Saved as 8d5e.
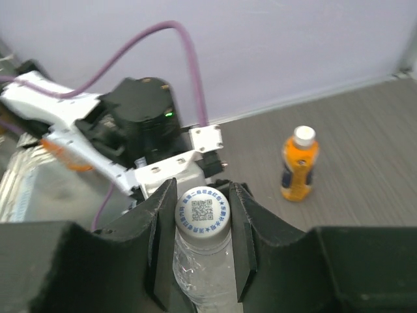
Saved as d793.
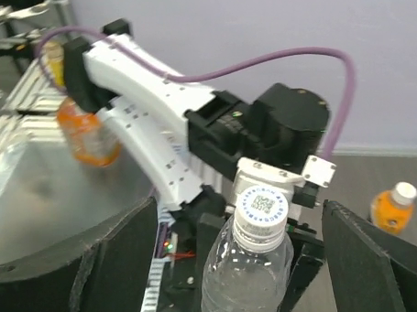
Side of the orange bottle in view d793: right.
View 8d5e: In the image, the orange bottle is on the right.
